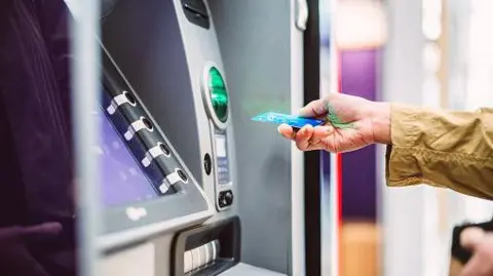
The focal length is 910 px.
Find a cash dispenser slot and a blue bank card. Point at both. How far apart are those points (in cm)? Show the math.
Cash dispenser slot: pixel (207, 248), depth: about 112.5 cm
Blue bank card: pixel (287, 119), depth: about 111.7 cm
Gap across the image: about 18.8 cm
Depth gap = 112.5 - 111.7 = 0.8 cm
Distance = sqrt(gap across the image^2 + depth gap^2) = sqrt(18.8^2 + 0.8^2) = 18.8 cm
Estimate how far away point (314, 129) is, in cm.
113.4
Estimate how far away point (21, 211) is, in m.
0.811
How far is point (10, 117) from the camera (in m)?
0.825
